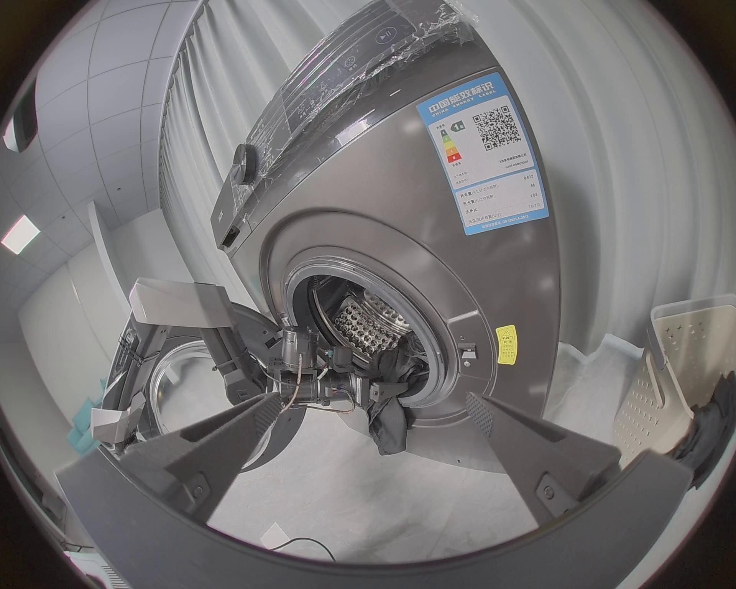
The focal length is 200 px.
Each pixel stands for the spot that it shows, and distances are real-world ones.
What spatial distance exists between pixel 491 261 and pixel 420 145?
0.361 feet

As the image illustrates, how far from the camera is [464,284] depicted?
17.5 cm

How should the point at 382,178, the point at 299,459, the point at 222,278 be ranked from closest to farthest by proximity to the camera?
the point at 382,178
the point at 299,459
the point at 222,278

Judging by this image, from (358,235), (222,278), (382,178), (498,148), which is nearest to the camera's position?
(498,148)

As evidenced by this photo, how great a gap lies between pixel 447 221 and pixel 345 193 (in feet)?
0.338

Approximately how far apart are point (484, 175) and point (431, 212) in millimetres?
51

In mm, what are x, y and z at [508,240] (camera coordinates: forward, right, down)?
(134, 109, -42)

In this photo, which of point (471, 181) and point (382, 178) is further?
point (382, 178)

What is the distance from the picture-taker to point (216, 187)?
1015 millimetres

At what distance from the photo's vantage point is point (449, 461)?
0.410m

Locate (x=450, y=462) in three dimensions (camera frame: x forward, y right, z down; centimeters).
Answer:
(41.5, 22.2, 45.7)

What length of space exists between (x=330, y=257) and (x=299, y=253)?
0.210 ft

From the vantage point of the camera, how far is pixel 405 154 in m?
0.138

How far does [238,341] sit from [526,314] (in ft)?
1.154

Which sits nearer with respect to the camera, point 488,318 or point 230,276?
point 488,318

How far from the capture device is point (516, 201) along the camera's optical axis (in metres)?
0.116

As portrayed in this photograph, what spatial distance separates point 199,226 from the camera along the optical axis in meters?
1.552

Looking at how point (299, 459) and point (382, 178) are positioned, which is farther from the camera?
point (299, 459)

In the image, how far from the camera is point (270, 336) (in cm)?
41.6

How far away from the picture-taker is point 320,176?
0.612 feet

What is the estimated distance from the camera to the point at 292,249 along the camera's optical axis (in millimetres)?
292

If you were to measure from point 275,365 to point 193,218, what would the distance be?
7.603ft

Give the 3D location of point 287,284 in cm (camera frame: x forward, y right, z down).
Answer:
(35.1, -15.0, -1.8)
